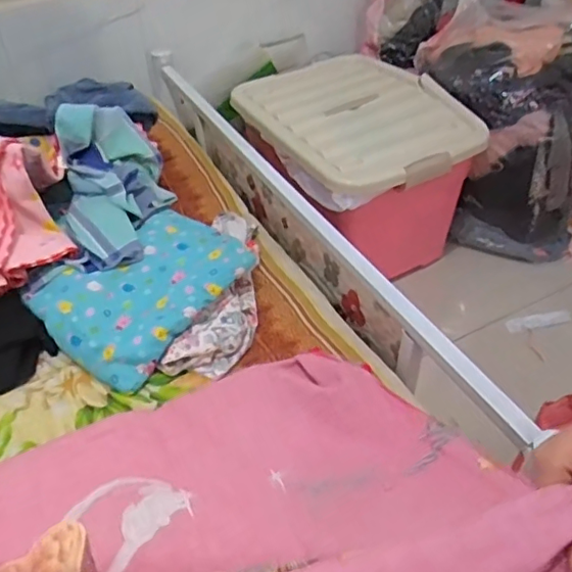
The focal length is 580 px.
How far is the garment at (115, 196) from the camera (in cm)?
93.2
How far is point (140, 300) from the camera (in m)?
0.801
